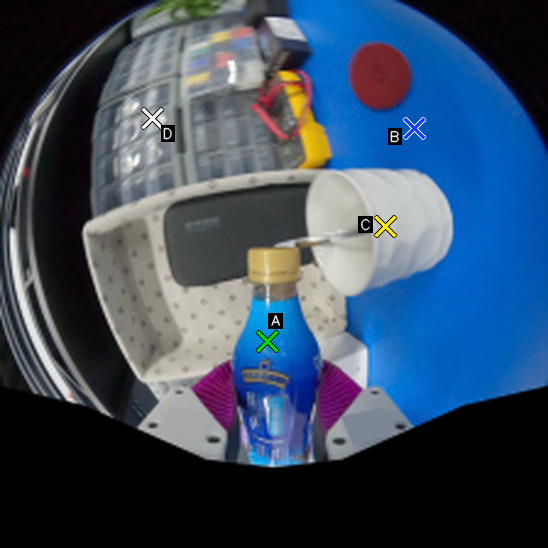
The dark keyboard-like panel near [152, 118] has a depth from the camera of 247 millimeters.
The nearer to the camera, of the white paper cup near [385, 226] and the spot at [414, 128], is the white paper cup near [385, 226].
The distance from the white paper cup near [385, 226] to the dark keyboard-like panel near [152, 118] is 394 millimeters.
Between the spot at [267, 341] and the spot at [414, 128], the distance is 199 millimeters.
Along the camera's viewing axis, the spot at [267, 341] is 98 millimeters out.
